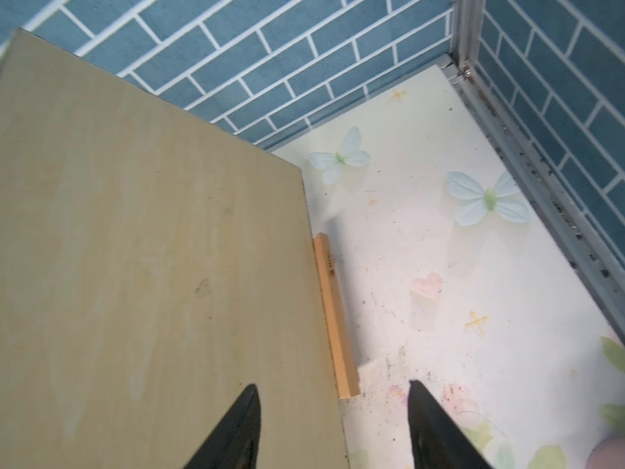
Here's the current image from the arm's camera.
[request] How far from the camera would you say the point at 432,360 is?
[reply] About 12.2 in.
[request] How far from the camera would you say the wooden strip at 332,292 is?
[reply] About 13.1 in.
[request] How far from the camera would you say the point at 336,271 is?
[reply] About 15.8 in.
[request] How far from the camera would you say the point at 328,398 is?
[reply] About 11.2 in.
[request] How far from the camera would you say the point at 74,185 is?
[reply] About 8.2 in.
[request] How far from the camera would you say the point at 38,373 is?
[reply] About 6.2 in.
